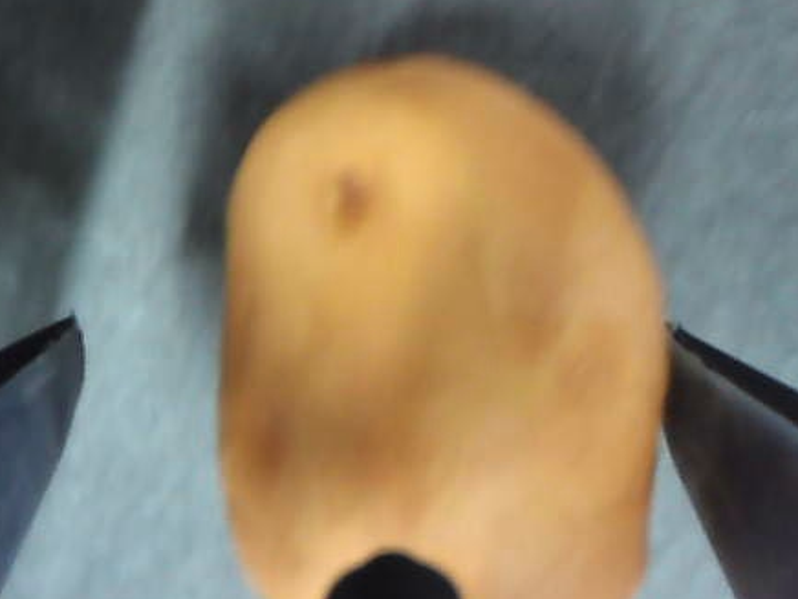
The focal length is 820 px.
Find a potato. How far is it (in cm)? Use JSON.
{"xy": [447, 361], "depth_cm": 9.7}
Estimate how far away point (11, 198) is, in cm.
15.7
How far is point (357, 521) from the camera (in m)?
0.094
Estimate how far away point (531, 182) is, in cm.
10.7
